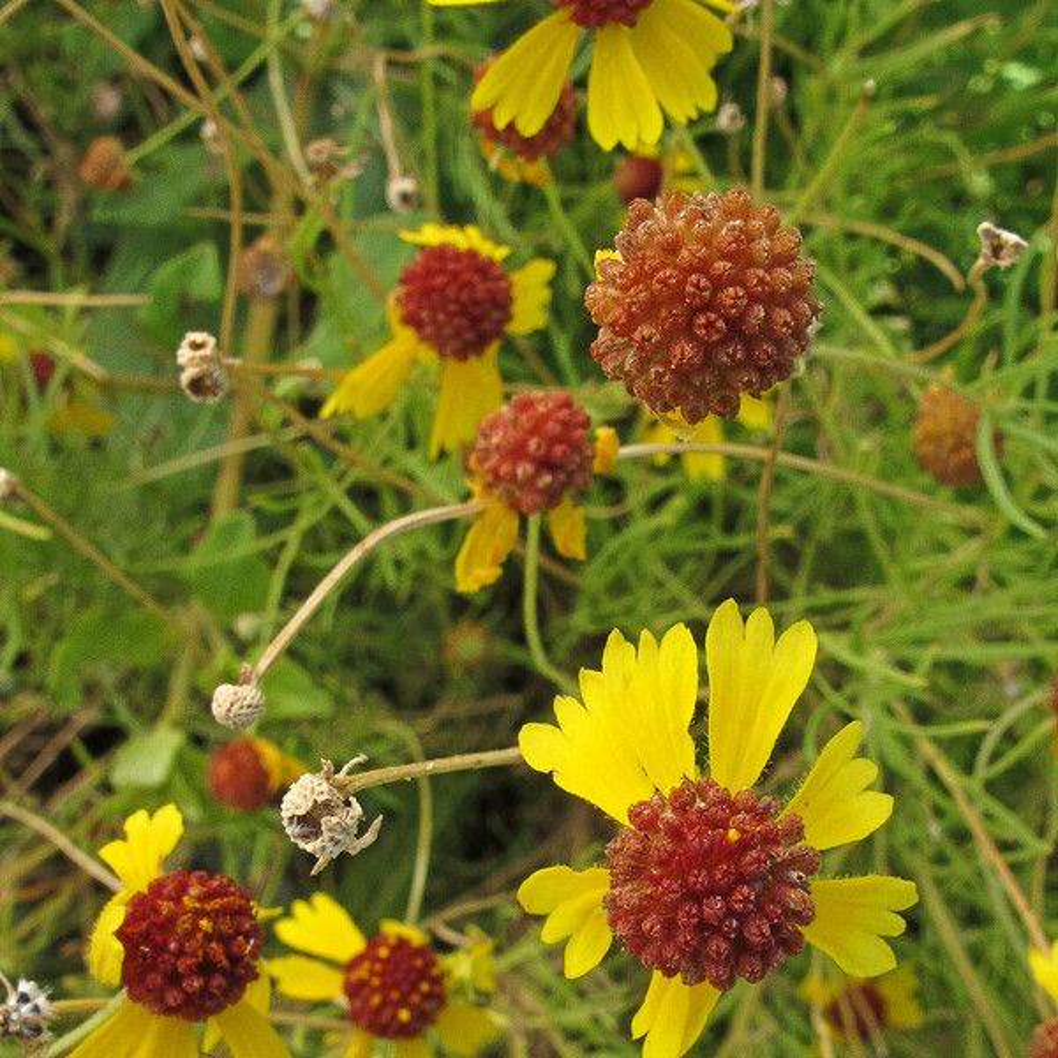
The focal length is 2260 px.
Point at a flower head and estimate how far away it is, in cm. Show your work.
Pixel: (709, 829)
Opposite edges: (667, 632), (741, 977)
Span in pixels = √((741 − 667)² + (977 − 632)²) = 353 px
Real span ≈ 2.3 cm
Depth = focal length × real span ÷ span in pixels = 2260 × 2.3 ÷ 353 = 14.7 cm
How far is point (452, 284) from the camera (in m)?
0.189
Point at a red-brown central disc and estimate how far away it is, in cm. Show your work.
Pixel: (709, 884)
Opposite edges: (607, 863), (813, 907)
Span in pixels = √((813 − 607)² + (907 − 863)²) = 211 px
Real span ≈ 1.4 cm
Depth = focal length × real span ÷ span in pixels = 2260 × 1.4 ÷ 211 = 15.0 cm
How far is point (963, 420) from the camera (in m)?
0.196
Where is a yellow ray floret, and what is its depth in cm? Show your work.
Pixel: (752, 690)
Opposite edges: (732, 790), (766, 610)
Span in pixels = √((766 − 732)² + (790 − 610)²) = 183 px
Real span ≈ 1.2 cm
Depth = focal length × real span ÷ span in pixels = 2260 × 1.2 ÷ 183 = 14.8 cm
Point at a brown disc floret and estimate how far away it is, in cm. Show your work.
Pixel: (702, 302)
Opposite edges: (628, 390), (778, 212)
Span in pixels = √((778 − 628)² + (390 − 212)²) = 233 px
Real span ≈ 1.5 cm
Depth = focal length × real span ÷ span in pixels = 2260 × 1.5 ÷ 233 = 14.5 cm
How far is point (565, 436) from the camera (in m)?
0.173
